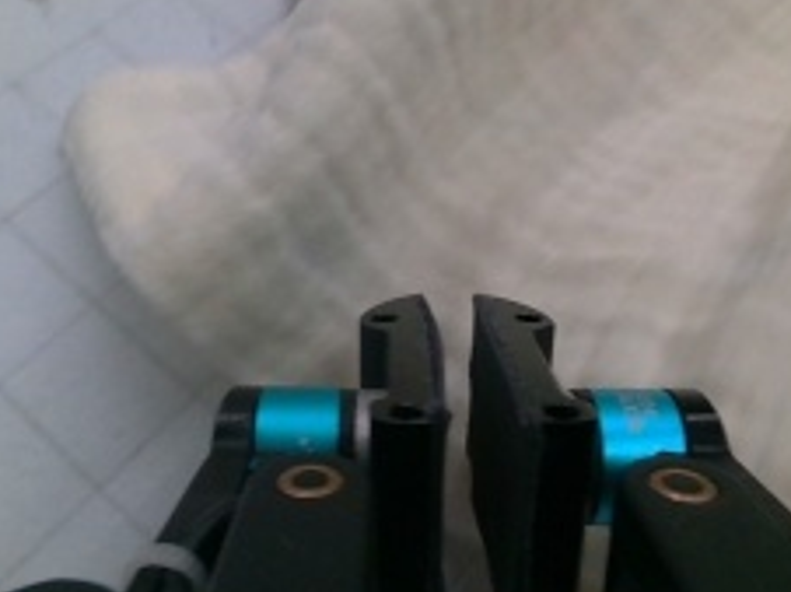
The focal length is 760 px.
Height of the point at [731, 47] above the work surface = 0.000 m
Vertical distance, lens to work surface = 0.112 m
